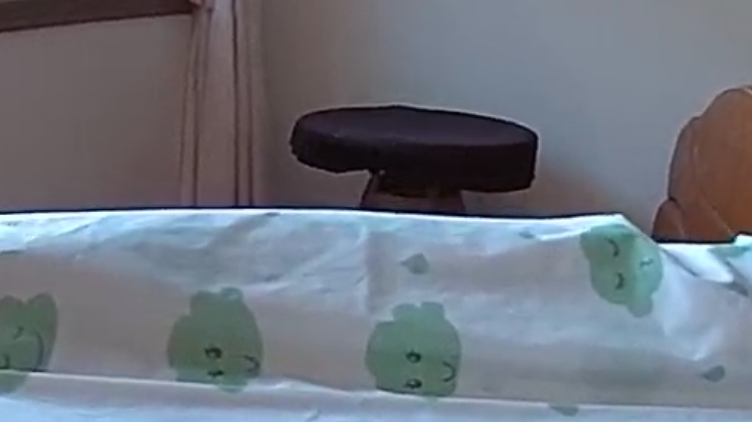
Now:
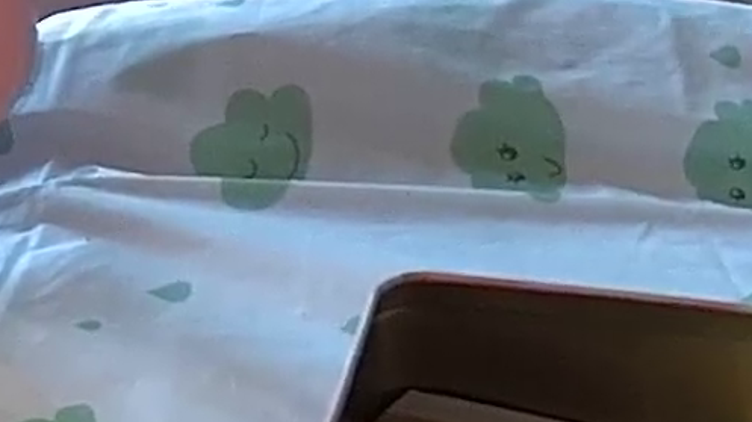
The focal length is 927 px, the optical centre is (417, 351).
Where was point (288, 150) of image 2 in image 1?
[34, 347]
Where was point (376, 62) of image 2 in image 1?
[111, 276]
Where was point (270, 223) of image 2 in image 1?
[7, 404]
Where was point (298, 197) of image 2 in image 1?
[35, 385]
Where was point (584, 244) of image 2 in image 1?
out of view
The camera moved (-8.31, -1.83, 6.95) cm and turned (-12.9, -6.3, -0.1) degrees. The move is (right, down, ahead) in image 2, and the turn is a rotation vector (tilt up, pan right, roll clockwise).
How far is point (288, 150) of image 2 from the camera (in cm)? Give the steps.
Same point in image 1: (34, 347)
Lens distortion: too large to triangulate
Depth by eye ≈ 33.9 cm
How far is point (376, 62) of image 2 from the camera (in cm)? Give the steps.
Same point in image 1: (111, 276)
Lens distortion: too large to triangulate
Depth by eye ≈ 34.8 cm
